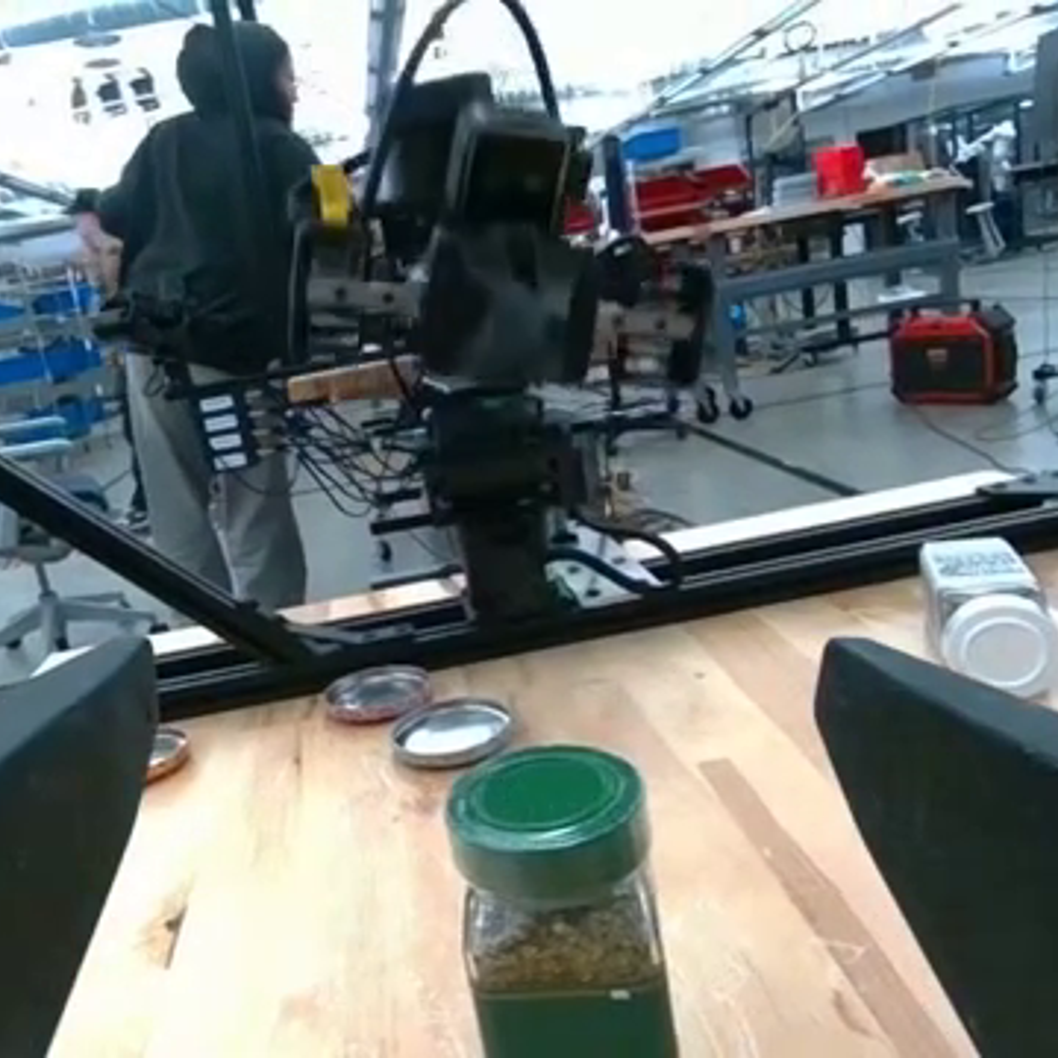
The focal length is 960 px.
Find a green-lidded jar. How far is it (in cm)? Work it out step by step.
Pixel: (545, 812)
Edge pixels: (464, 919), (654, 896)
Span in pixels = sqrt((654 - 464)**2 + (919 - 896)**2) = 191 px
True span ~ 4.1 cm
Distance = focal length * true span / span in pixels = 960 * 4.1 / 191 = 20.6 cm
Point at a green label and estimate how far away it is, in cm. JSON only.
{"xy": [636, 1009], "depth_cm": 19.8}
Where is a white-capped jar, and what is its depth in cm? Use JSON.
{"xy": [997, 642], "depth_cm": 40.7}
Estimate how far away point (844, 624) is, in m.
0.525
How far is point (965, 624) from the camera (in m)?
0.412
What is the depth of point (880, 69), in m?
4.267
